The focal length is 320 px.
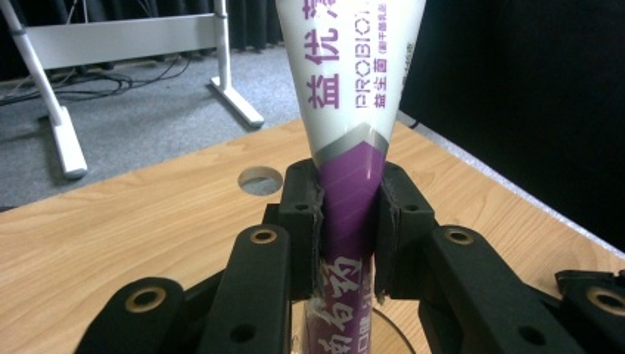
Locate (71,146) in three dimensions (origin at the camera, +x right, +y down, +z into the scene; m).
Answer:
(-0.905, -0.115, 1.191)

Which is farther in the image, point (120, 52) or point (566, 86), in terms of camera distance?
point (120, 52)

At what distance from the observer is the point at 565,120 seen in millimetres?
964

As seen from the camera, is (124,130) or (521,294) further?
(124,130)

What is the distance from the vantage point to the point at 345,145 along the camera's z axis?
84 mm

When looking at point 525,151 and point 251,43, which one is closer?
point 525,151

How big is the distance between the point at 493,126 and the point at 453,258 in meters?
1.26

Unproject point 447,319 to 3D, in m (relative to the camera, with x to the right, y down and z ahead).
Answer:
(0.029, 0.030, 0.068)

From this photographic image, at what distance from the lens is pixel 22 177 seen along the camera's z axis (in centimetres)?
110.7

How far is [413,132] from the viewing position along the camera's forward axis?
1.563ft

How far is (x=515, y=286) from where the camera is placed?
0.06 metres

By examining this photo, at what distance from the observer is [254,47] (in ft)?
7.25

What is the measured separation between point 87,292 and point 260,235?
9.59 inches

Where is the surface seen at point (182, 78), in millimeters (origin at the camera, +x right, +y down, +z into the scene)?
(-724, -545, 1766)

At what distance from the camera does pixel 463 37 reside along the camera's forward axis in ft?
3.63

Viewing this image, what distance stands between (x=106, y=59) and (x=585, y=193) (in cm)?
181.4

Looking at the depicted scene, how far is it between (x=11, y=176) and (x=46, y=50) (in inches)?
18.69

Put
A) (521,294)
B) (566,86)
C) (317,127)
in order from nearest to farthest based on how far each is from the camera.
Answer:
(521,294), (317,127), (566,86)

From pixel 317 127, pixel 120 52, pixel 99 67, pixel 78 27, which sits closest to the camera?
pixel 317 127

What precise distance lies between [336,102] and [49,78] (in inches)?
75.11

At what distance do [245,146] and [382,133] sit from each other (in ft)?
1.10

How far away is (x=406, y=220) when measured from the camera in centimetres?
7.7

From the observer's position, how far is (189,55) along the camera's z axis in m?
1.96
